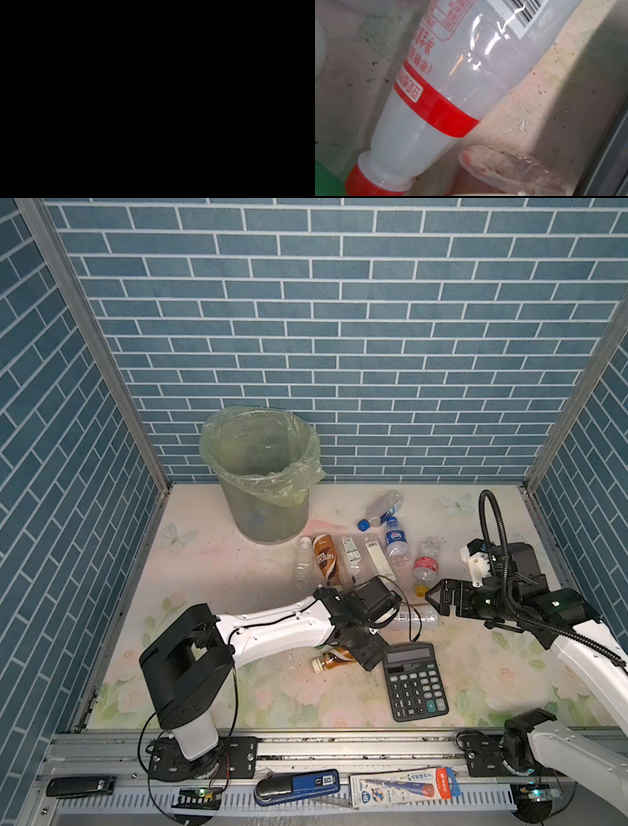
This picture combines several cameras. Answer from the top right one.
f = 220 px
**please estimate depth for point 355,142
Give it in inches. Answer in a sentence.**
Point 355,142 has a depth from the camera of 6.1 in.

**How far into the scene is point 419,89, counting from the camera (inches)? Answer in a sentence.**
The depth of point 419,89 is 4.2 in.

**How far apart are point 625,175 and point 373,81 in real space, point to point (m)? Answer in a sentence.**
The straight-line distance between point 625,175 and point 373,81 is 0.163 m.

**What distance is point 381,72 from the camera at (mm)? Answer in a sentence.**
In camera coordinates, point 381,72 has a depth of 158 mm.

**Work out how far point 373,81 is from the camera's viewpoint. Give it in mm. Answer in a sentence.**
The camera sees point 373,81 at a depth of 158 mm.

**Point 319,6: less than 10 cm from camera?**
No

